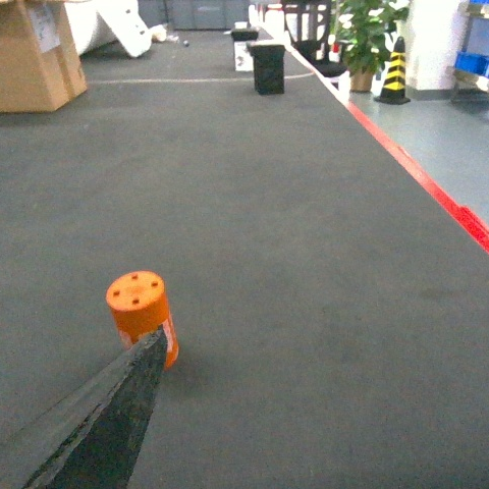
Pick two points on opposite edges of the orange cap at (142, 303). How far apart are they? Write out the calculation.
Physical size ≈ 4.1 cm
Opposite edges: (113, 315), (165, 294)
Size in pixels = sqrt((165 - 113)^2 + (315 - 294)^2) = 56 px
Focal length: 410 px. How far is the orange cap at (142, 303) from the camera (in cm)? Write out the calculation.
Distance from the camera = focal length * physical size / size in pixels = 410 * 4.1 / 56 = 30.0 cm
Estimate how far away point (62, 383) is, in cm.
34.6
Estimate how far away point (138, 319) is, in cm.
31.6
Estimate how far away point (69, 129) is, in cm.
93.5
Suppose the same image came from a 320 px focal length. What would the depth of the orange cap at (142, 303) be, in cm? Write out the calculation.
Distance from the camera = focal length * physical size / size in pixels = 320 * 4.1 / 56 = 23.4 cm
